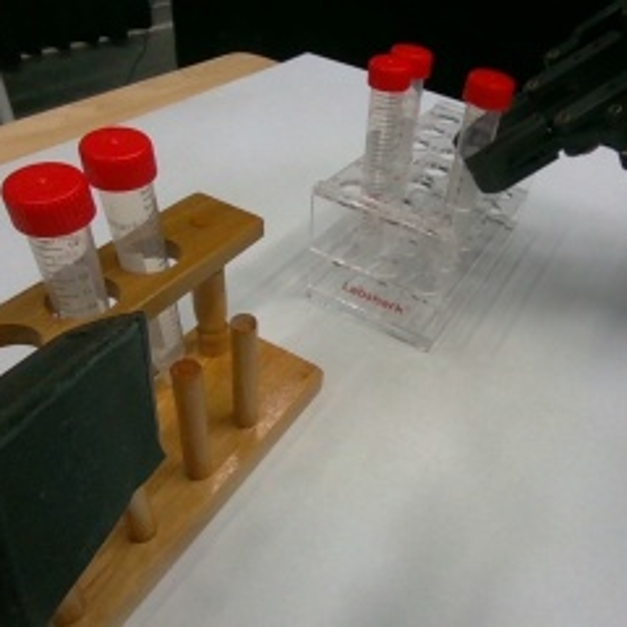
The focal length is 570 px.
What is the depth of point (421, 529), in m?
0.229
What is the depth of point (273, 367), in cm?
26.6
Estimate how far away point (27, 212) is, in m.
0.143
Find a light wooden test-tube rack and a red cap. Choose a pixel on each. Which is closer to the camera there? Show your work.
Light wooden test-tube rack: at (246, 385), depth ≈ 22.0 cm
Red cap: at (116, 147), depth ≈ 16.7 cm
Depths: 16.7 < 22.0
Closer to the camera: red cap
